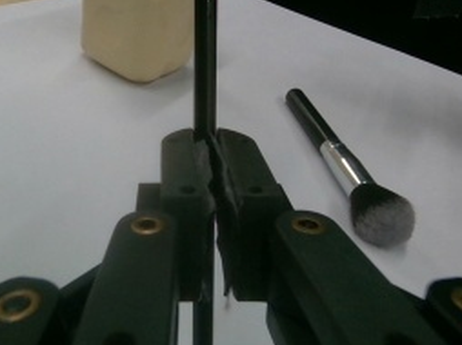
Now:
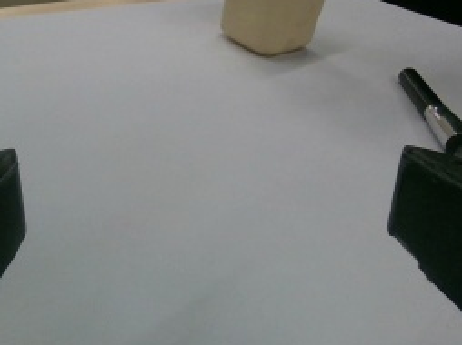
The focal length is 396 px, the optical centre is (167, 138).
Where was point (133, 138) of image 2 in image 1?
out of view
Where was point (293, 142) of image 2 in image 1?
hidden
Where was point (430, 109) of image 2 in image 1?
[327, 147]
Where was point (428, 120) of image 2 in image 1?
[326, 159]
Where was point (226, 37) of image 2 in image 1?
[90, 59]
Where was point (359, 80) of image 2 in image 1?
[247, 107]
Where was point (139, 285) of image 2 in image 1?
out of view
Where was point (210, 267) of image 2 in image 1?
out of view
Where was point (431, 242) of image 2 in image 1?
on the gripper
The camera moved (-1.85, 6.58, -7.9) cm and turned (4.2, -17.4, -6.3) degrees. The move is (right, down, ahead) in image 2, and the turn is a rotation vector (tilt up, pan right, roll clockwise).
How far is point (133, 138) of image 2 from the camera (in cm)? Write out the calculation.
In image 1: out of view, so can't triangulate
Estimated depth: about 26.7 cm
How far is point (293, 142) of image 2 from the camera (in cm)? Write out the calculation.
In image 1: hidden, so can't triangulate
Estimated depth: about 28.3 cm
